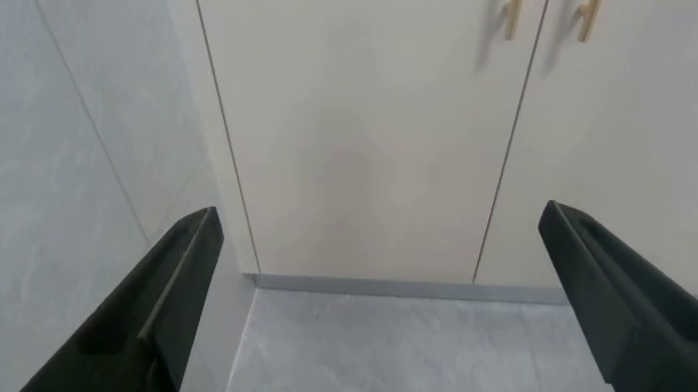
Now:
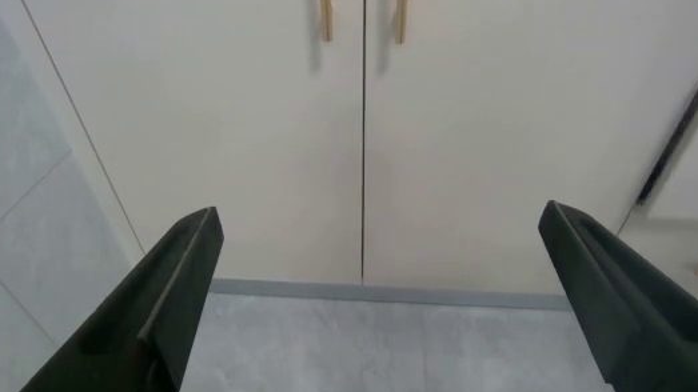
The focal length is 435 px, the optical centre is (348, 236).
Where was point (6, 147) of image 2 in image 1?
[168, 142]
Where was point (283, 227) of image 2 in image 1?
[406, 225]
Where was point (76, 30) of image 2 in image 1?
[245, 24]
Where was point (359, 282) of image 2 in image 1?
[469, 281]
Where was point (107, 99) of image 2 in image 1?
[258, 94]
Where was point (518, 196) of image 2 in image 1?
[651, 194]
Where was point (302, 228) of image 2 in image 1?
[425, 226]
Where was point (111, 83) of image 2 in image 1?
[267, 78]
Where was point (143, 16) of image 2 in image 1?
[319, 11]
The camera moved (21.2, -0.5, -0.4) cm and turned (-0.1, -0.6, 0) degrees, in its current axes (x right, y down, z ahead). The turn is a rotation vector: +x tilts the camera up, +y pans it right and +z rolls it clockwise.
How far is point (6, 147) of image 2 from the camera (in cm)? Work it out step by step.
In image 1: (168, 142)
Lens distortion: small
With the camera's turn undone = (168, 142) rotated by (0.1, 0.6, 0) degrees = (173, 142)
Shift in x = 173 - 6 = 167 px
Pixels from centre = 173 - 348 = -175 px
Depth = (focal length · move right - pixels from centre · move ahead) / shift = (435 · 21.2 - (-175) · (-0.4)) / 167 = (9222 - 70) / 167 = 9152 / 167 = 54.8 cm
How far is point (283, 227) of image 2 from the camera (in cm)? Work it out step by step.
In image 1: (406, 225)
Lens distortion: small
With the camera's turn undone = (406, 225) rotated by (0.1, 0.6, 0) degrees = (411, 224)
Shift in x = 411 - 283 = 128 px
Pixels from centre = 411 - 348 = 63 px
Depth = (focal length · move right - pixels from centre · move ahead) / shift = (435 · 21.2 - 63 · (-0.4)) / 128 = (9222 - (-25.2)) / 128 = 9247.2 / 128 = 72.2 cm
